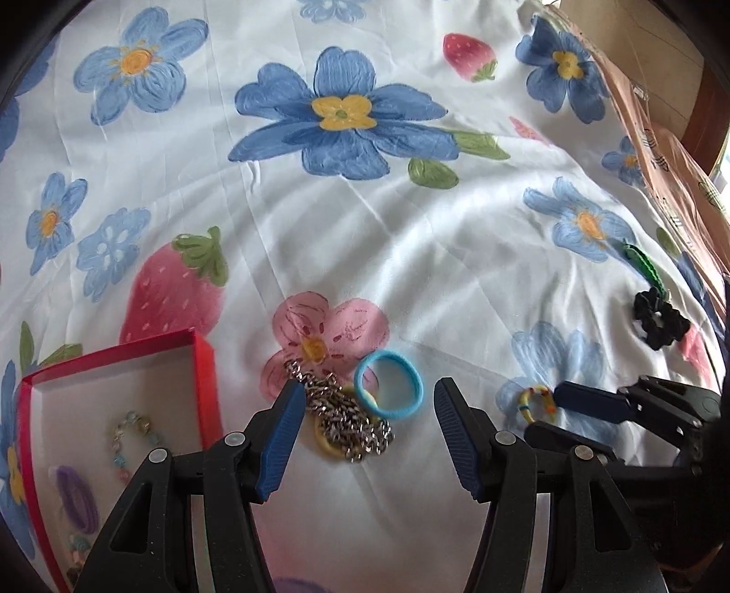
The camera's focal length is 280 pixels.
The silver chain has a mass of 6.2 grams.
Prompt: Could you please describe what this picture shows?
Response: A black robotic gripper reaches over a white cloth printed with flowers and strawberries, where a silver chain, a light blue ring-shaped band and other small accessories lie near a red-edged box, with a second black gripper at the right.

Prompt: distance from camera to the bed at column 320, row 237 (cm)?
Response: 19.3 cm

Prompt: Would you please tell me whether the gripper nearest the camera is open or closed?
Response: The gripper is open.

Prompt: Camera-to-point column 280, row 495 range (cm)?
Response: 11.4 cm

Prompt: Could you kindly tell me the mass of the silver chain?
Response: 6.2 grams

